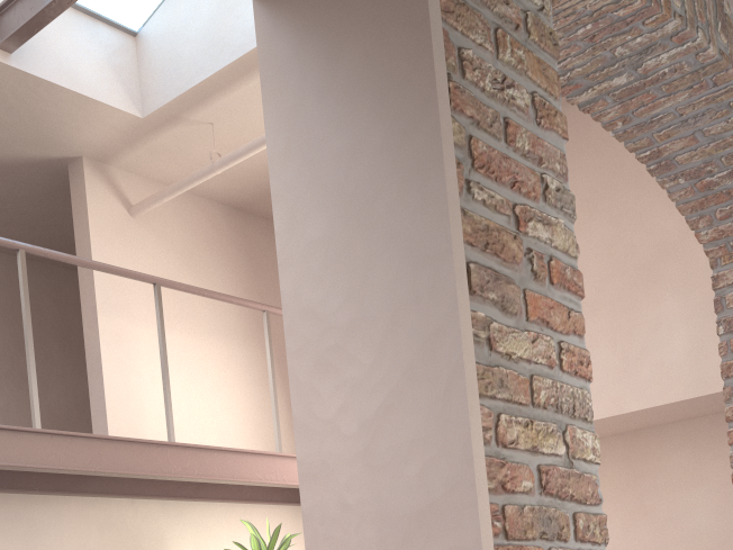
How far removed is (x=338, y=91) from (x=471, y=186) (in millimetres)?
301

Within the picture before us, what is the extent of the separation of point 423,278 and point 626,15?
123cm

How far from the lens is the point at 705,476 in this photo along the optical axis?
6.63 m

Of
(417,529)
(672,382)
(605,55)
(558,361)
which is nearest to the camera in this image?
(417,529)

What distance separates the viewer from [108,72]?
22.0ft

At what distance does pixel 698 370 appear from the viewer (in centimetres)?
613

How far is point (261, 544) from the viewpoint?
6344 millimetres

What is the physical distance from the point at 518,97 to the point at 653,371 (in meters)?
4.61

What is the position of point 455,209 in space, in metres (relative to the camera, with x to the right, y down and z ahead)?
(0.14, -0.10, 1.76)

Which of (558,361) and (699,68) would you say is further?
(699,68)

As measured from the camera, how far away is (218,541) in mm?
6852

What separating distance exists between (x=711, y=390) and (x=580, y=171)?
1698 millimetres

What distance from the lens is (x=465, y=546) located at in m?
1.59

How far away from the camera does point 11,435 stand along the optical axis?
516 centimetres

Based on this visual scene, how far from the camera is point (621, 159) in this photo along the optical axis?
22.3ft

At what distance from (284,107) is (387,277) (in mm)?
415

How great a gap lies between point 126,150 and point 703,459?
13.9 ft

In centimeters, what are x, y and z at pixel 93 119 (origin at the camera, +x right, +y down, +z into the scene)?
(-163, -87, 677)

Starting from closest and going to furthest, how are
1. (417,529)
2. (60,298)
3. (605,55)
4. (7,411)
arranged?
1. (417,529)
2. (605,55)
3. (7,411)
4. (60,298)

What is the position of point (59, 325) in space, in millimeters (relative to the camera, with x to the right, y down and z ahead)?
(-2508, 408, 8674)

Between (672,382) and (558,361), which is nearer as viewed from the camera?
(558,361)

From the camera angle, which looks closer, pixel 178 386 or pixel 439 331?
pixel 439 331

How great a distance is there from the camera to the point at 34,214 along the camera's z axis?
791cm
